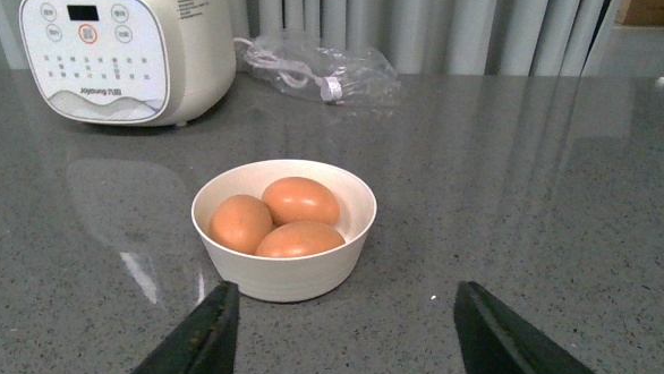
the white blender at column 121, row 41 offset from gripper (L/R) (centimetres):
left by 18
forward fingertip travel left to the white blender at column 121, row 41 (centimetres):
37
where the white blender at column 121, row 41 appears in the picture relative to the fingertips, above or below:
above
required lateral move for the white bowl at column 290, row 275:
left
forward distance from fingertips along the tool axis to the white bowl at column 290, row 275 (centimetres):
12
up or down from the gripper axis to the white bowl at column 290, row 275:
down
